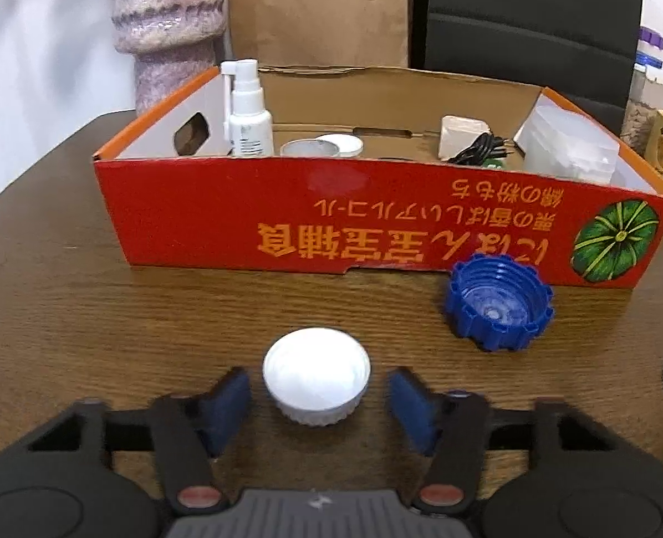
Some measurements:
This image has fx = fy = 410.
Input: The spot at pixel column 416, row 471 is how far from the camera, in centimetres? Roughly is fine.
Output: 14 cm
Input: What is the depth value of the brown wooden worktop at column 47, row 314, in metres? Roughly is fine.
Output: 0.20 m
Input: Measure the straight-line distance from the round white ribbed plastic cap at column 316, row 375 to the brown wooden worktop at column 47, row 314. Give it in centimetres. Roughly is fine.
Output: 16 cm
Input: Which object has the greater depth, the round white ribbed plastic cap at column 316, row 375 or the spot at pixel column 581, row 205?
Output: the spot at pixel column 581, row 205
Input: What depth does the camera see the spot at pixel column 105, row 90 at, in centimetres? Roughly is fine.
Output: 52 cm
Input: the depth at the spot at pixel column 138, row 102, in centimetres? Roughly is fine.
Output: 43 cm
